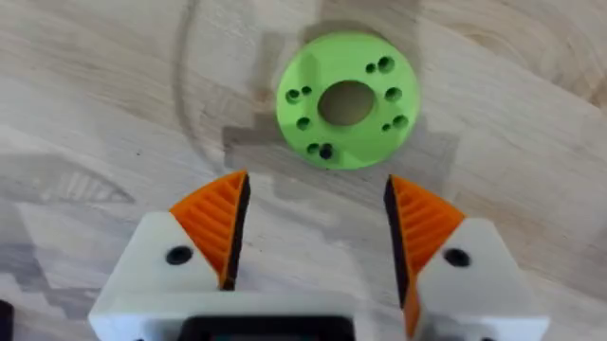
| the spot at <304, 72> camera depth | 20.6 cm |
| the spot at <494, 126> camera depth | 24.2 cm |
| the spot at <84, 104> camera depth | 23.8 cm |
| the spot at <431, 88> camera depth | 23.0 cm |
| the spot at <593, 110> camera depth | 23.6 cm |
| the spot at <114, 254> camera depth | 30.1 cm |
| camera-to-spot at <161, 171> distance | 26.2 cm |
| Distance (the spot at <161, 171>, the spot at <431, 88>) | 20.3 cm |
